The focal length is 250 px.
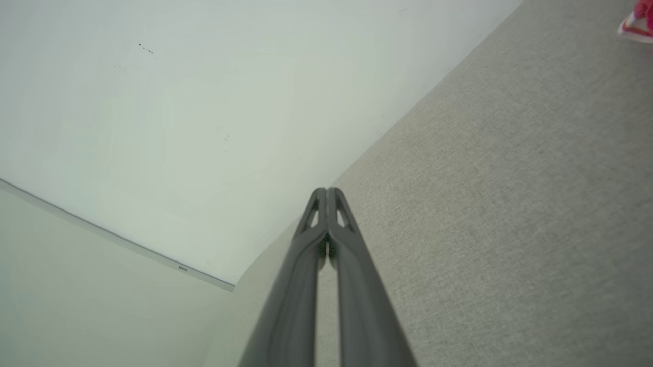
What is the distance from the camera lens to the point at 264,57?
1.804 feet

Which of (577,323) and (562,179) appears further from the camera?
(562,179)

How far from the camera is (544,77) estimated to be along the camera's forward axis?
22.2cm

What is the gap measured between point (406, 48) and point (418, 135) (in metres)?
0.28

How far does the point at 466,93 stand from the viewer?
1.007ft

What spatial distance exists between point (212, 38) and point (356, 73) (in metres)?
0.32

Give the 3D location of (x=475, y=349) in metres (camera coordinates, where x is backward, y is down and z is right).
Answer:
(-0.159, 0.112, 0.099)

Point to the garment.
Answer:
(637, 23)

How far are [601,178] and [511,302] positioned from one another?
0.318 feet

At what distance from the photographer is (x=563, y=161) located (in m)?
0.17

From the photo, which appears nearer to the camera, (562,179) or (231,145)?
(562,179)

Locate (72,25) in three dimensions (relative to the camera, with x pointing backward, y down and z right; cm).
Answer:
(-52.2, -35.0, -57.0)

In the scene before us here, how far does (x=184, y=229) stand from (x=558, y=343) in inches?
40.66

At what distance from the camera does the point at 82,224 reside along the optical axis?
2.808 ft

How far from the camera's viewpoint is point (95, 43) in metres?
0.55

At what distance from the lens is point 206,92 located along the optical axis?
0.60 metres

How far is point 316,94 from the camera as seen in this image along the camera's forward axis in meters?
0.59

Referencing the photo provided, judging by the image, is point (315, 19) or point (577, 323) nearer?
point (577, 323)
